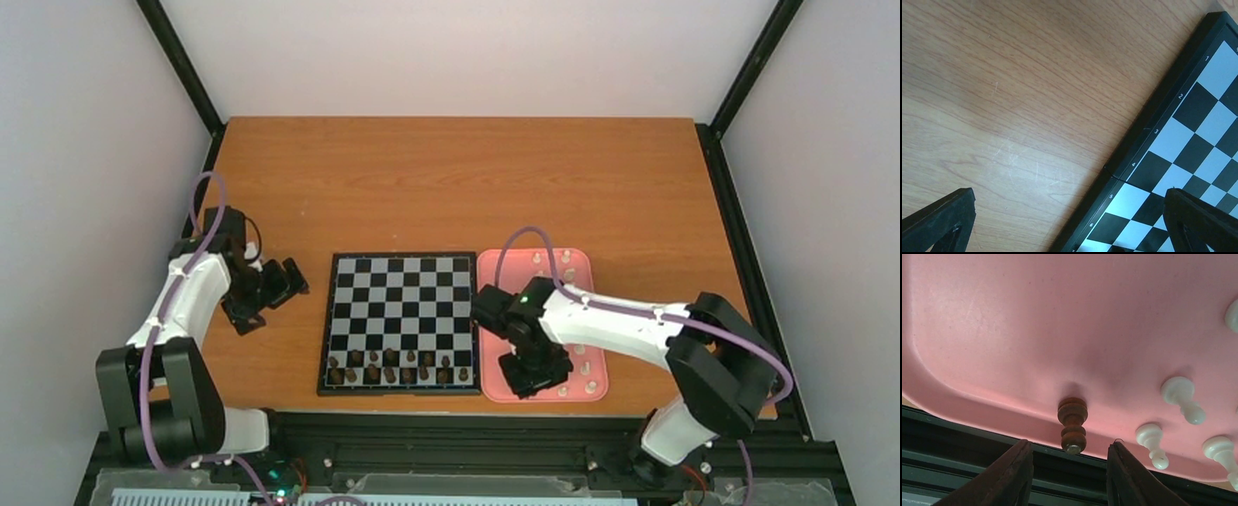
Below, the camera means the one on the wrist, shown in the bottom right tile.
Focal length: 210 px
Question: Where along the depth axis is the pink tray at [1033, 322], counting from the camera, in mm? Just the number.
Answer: 86

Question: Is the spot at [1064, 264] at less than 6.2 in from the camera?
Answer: yes

